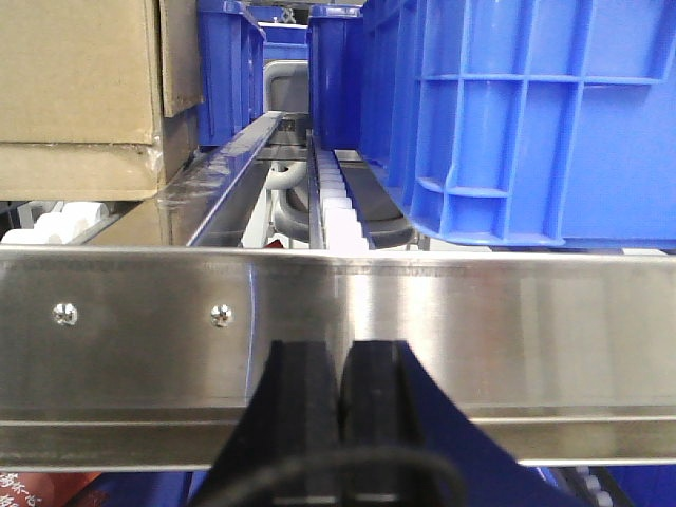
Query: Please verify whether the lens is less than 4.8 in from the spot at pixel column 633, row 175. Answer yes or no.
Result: No.
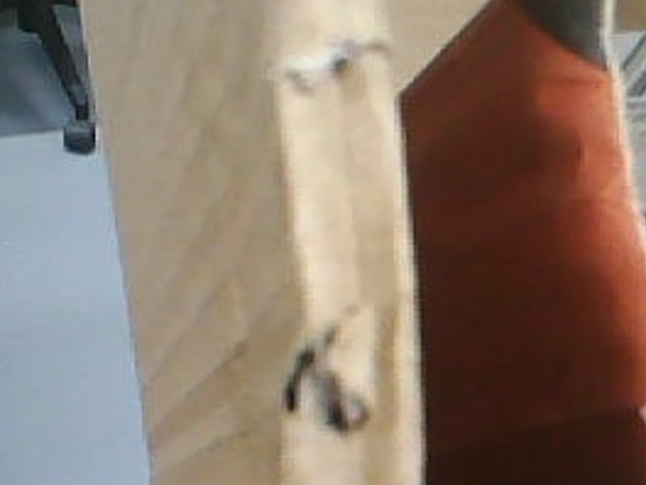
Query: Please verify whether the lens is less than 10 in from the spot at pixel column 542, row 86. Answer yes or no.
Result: Yes.
